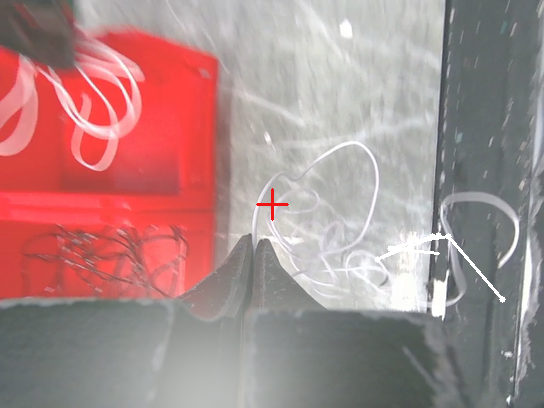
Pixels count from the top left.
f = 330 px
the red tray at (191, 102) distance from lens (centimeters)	24.8
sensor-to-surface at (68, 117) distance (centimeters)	31.5
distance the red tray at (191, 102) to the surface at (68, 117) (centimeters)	15.0
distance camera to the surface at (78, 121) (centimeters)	31.2
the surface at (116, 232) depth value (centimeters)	30.1
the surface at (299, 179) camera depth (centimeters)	27.7
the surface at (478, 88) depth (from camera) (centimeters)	24.7
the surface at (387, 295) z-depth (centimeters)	26.7
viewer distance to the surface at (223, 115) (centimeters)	28.8
